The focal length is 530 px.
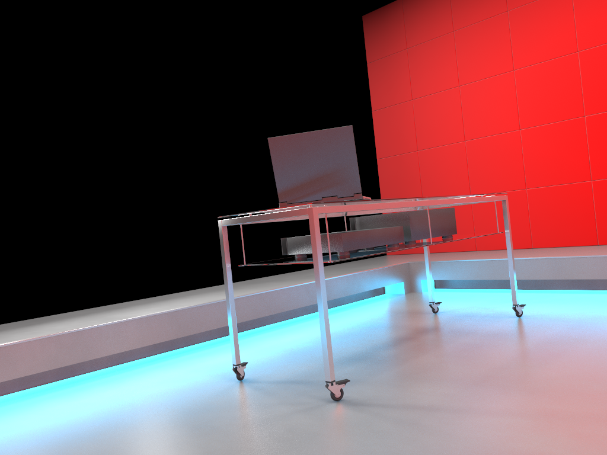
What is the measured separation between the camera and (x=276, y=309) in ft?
10.7

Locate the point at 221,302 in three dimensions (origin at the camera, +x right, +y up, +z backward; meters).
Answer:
(-0.47, -0.42, -2.98)

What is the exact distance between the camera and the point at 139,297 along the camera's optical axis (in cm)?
349

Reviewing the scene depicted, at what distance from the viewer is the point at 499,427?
1.46 meters

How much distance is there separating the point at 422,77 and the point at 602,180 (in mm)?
1873

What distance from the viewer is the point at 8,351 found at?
2.20 meters

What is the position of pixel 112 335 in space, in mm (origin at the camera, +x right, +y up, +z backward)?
(-914, -519, -2522)

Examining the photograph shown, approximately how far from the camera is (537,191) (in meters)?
4.33

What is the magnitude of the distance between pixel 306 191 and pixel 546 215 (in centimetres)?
296

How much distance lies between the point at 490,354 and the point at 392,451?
1.00m

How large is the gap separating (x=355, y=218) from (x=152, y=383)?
4.10 feet

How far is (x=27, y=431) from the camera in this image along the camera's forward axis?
1827 mm

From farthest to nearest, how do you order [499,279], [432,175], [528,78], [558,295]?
[432,175], [528,78], [499,279], [558,295]

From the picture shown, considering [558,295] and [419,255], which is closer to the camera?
[558,295]

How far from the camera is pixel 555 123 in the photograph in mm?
4196

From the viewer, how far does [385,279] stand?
4072 millimetres

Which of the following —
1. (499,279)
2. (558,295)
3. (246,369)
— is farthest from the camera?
(499,279)

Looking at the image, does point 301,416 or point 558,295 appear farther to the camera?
point 558,295

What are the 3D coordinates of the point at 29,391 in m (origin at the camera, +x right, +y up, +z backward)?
(-1.23, -0.74, -2.37)

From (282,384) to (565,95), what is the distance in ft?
11.1

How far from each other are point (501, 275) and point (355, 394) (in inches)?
89.8

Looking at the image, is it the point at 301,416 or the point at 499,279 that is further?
the point at 499,279

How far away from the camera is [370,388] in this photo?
191 cm
